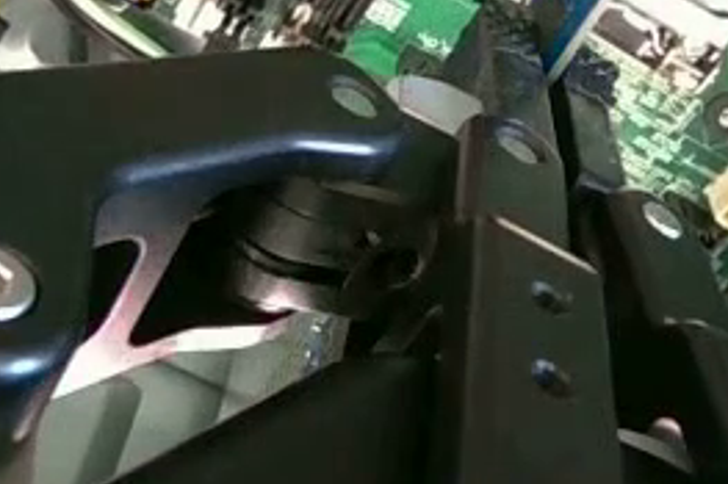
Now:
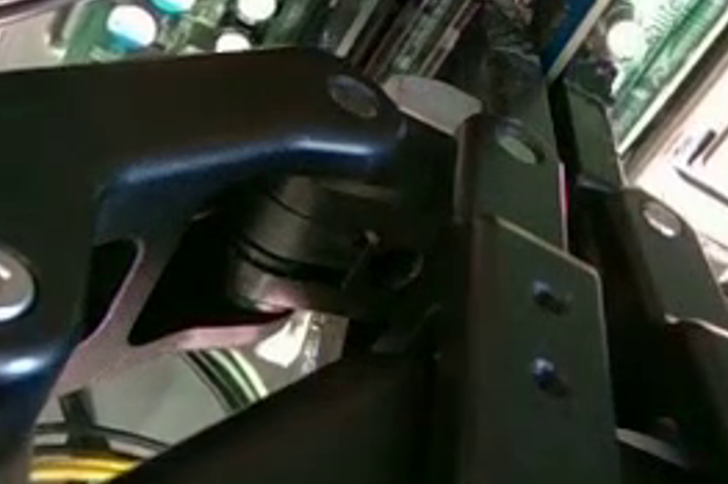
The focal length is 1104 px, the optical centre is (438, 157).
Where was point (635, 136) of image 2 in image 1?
out of view
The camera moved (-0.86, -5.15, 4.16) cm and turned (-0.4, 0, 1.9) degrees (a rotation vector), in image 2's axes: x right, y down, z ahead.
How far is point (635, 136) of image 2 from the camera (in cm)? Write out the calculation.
Match in image 1: out of view, so can't triangulate
Depth ≈ 19.1 cm
